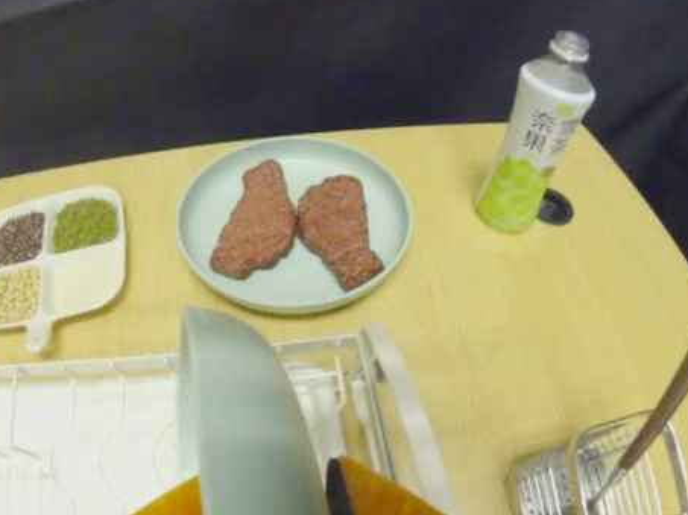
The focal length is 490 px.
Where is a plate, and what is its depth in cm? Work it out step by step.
Pixel: (290, 289)
Edges: (176, 225), (412, 225)
Apparent span = 412 - 176 = 236 px
Physical span ≈ 21.6 cm
Distance from the camera = focal length × physical span / apparent span = 490 × 21.6 / 236 = 44.8 cm
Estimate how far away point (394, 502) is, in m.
0.110
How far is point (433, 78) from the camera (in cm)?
61.6
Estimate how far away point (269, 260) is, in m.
0.418
